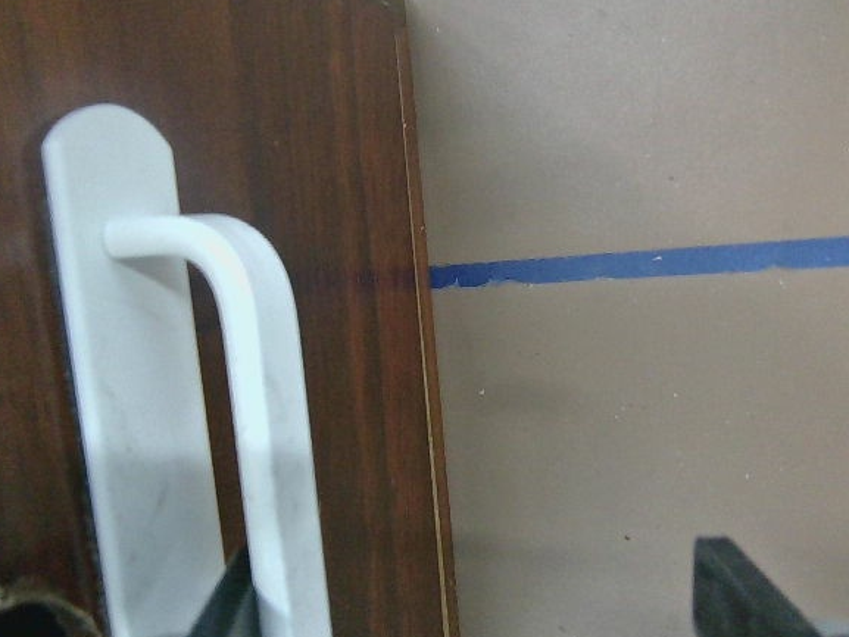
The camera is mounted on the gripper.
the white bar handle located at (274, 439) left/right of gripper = left
